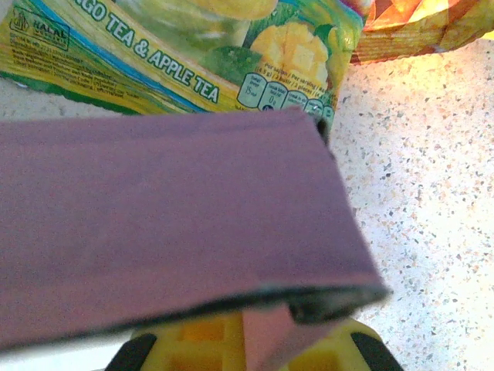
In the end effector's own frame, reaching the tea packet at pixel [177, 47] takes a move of 28 millimeters to the left, 70 millimeters up and 53 millimeters forward.
